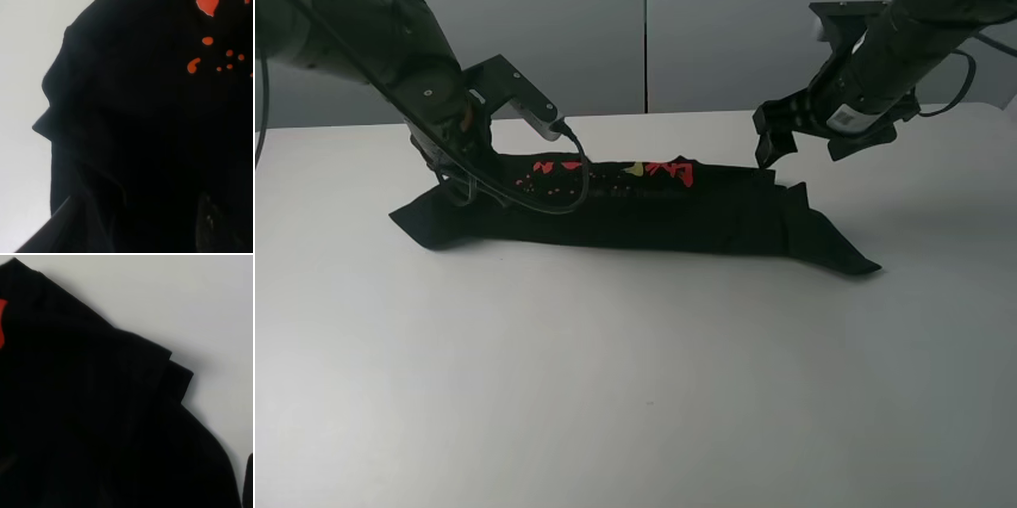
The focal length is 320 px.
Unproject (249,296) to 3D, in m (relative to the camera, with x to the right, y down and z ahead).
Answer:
(0.070, -0.048, 0.184)

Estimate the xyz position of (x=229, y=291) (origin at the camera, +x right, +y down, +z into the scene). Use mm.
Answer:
(59, -51, 185)

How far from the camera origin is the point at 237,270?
18.4cm

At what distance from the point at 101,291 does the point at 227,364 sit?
0.086m

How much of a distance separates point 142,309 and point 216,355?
51 mm

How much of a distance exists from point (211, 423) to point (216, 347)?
1.72 inches

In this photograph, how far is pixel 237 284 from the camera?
18.5 centimetres

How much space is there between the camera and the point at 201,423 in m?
0.185

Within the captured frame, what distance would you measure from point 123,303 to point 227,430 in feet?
0.315

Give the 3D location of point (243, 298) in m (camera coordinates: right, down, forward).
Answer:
(0.066, -0.047, 0.184)

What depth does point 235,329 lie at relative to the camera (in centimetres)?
18.4

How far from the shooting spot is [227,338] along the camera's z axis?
184 millimetres

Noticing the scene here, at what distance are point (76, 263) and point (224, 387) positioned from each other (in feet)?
0.375

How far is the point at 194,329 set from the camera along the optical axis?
187 millimetres

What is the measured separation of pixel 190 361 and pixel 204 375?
1.1cm

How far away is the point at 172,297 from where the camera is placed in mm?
190

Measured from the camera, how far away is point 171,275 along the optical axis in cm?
19.0

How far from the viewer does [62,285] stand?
0.648 feet
